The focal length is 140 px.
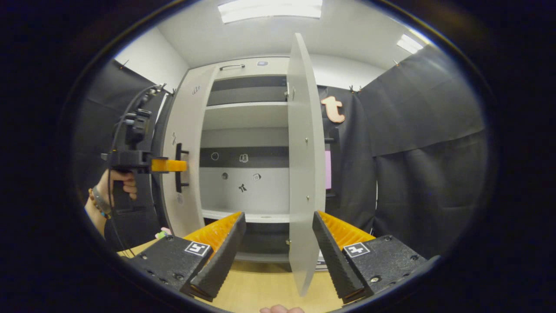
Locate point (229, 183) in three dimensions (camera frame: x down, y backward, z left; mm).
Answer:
(149, -743, 282)

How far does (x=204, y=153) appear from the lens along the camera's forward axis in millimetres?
728

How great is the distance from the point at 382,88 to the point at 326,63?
0.854 meters

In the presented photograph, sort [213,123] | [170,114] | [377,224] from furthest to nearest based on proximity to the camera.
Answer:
[377,224], [213,123], [170,114]

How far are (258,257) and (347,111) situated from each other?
1.425 m

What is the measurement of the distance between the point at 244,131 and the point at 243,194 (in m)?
0.408

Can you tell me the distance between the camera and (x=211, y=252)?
0.216 ft

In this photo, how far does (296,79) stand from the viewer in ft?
0.917

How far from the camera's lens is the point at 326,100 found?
3.550 feet

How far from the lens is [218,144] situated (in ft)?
2.414

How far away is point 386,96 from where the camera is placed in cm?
73.7

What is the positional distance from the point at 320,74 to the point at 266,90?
100.0 cm

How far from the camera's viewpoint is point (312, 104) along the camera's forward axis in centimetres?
18.9

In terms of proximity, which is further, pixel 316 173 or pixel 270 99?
pixel 270 99

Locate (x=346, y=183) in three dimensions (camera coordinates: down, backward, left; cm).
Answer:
(20.5, -98.4, -53.0)

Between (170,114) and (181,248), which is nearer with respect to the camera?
(181,248)

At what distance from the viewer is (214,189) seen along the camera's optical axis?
2.407 feet

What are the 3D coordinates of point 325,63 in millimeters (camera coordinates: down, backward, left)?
(-1330, -1225, -565)

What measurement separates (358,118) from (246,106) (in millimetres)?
1043

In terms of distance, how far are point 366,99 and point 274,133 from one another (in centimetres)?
98.9

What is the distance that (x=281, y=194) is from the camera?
76.0cm

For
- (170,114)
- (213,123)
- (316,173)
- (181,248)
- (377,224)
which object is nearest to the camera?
(181,248)

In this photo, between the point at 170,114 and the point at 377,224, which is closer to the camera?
the point at 170,114
